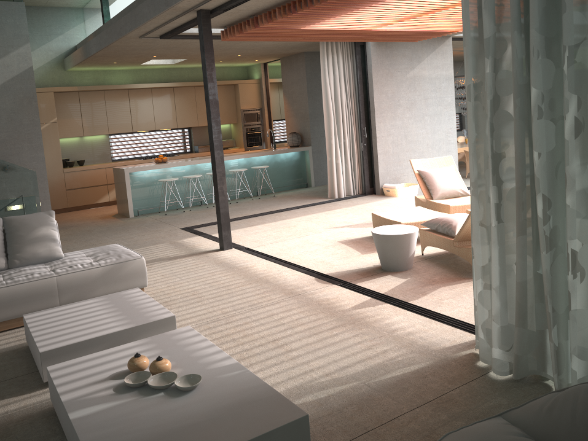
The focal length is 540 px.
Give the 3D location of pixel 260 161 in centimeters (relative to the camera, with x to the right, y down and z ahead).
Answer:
(-71, -124, 1140)

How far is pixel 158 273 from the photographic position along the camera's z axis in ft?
19.8

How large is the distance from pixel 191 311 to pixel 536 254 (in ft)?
9.42

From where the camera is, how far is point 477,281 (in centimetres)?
332

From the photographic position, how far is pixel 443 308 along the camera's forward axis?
4.41 metres

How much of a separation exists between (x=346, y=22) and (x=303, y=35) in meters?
1.00

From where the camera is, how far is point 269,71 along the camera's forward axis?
554 inches

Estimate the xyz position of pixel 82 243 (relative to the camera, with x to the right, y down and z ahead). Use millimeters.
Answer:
(-3090, 333, 7978)

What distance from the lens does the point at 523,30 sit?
2.76 metres

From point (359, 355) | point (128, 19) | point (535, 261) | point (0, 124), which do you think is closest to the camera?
point (535, 261)

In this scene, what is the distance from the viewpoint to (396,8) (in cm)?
630

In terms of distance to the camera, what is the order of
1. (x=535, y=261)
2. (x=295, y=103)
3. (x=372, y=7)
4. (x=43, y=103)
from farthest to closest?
(x=295, y=103)
(x=43, y=103)
(x=372, y=7)
(x=535, y=261)

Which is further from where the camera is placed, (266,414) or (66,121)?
(66,121)

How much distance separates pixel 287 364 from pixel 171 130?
33.8ft

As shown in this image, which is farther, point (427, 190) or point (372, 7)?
point (427, 190)

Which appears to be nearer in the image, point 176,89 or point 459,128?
point 176,89

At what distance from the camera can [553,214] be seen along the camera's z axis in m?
2.81

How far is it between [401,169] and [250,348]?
7.22 meters

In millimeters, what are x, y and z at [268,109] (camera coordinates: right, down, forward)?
(-642, -2756, 13320)

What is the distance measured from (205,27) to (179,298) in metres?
3.26

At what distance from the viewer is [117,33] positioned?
7.87 meters

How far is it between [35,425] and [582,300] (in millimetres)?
3018

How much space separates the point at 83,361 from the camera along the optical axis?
3.32 meters
